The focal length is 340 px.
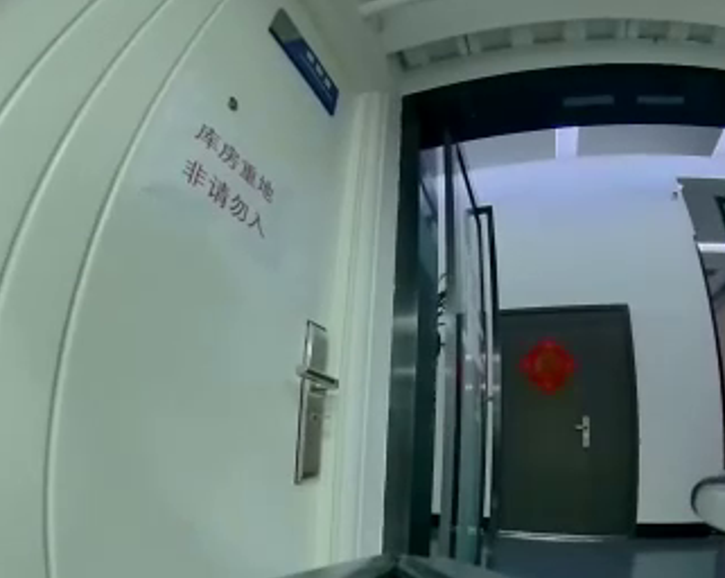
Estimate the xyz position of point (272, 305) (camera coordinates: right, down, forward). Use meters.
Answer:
(-0.169, 0.028, 0.638)

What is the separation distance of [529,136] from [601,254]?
5.574 ft

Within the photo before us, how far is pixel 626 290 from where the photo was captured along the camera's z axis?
10.056 feet

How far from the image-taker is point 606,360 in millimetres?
2855

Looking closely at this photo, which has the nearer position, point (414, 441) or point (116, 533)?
point (116, 533)

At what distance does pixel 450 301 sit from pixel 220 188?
77.0cm

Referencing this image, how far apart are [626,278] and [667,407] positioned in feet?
4.644

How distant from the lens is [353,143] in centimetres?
106.2

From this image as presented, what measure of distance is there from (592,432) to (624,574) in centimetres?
134.5

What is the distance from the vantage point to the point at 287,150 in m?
0.756

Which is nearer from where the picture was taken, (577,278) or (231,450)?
(231,450)

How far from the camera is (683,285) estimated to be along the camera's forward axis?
9.308 ft

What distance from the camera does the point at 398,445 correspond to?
2.937 ft

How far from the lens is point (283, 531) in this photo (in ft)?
1.705

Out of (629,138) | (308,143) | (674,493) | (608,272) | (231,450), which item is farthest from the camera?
(629,138)

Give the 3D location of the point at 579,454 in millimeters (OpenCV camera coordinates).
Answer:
(2068, 1482, 2576)

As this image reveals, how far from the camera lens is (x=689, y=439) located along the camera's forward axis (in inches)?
86.59

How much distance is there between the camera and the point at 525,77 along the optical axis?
1384mm

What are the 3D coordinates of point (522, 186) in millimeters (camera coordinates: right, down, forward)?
(1930, -1340, 4036)

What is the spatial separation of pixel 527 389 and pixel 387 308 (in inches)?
105.46

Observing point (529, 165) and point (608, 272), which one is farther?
point (529, 165)

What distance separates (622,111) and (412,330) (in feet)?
4.612

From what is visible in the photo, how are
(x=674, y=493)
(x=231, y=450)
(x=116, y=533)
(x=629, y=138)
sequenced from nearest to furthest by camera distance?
(x=116, y=533)
(x=231, y=450)
(x=674, y=493)
(x=629, y=138)
